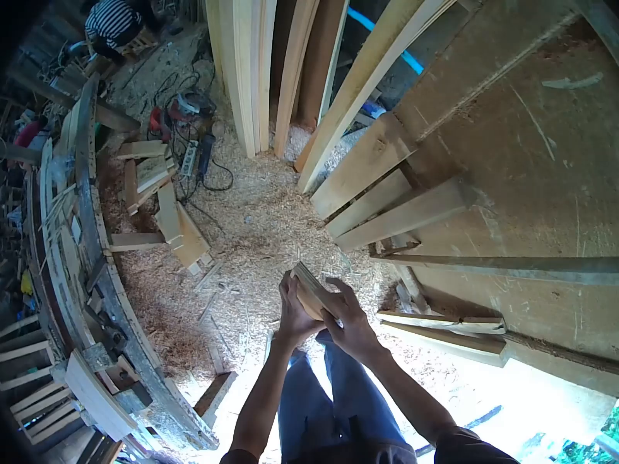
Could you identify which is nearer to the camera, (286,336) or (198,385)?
(286,336)

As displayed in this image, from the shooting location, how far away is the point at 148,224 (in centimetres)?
115.2

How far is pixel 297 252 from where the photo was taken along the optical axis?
115.3 cm

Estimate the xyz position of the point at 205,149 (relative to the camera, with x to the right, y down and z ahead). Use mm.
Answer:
(-569, -446, 1157)

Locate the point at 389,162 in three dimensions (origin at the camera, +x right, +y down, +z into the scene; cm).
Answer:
(20.0, -17.9, 56.3)

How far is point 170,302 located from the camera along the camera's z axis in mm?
1141

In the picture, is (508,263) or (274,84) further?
(274,84)

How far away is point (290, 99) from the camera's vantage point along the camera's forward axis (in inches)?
28.61

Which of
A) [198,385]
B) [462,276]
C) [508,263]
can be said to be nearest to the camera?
[508,263]

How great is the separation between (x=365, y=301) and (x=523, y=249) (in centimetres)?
89.1

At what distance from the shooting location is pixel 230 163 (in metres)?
1.187

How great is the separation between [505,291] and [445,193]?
320 mm

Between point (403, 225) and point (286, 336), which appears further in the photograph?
point (403, 225)

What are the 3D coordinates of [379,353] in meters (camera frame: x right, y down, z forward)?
(0.117, 0.209, 0.358)

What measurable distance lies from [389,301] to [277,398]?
3.071ft

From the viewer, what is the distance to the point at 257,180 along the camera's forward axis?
3.828 ft

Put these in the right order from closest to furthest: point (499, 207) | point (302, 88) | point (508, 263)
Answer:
point (508, 263) → point (499, 207) → point (302, 88)

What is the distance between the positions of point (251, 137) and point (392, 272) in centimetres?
95.0

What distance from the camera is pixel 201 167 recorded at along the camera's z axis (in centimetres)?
117.2

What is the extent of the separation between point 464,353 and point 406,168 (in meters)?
0.645

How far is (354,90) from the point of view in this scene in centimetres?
42.2

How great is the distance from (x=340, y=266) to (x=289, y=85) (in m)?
0.831

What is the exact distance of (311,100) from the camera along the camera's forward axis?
0.933 m
